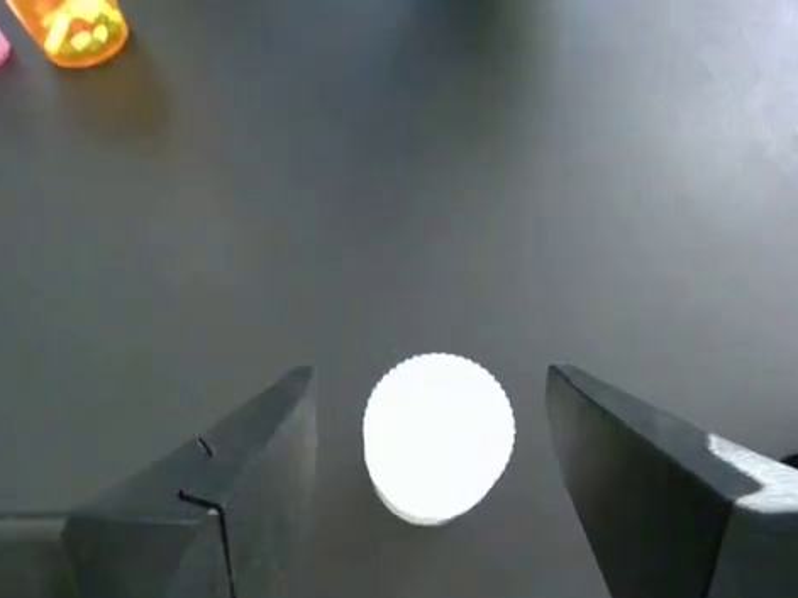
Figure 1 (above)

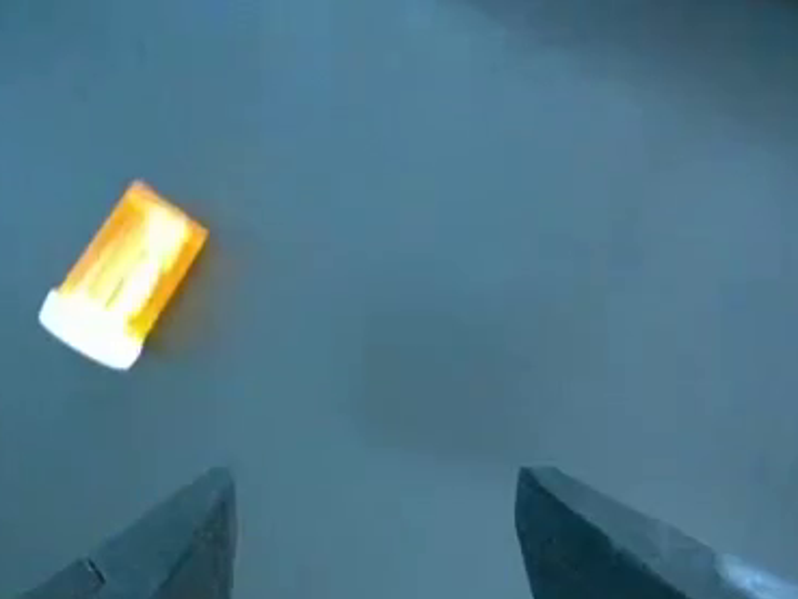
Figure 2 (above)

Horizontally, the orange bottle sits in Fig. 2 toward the left.
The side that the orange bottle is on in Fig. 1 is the left.
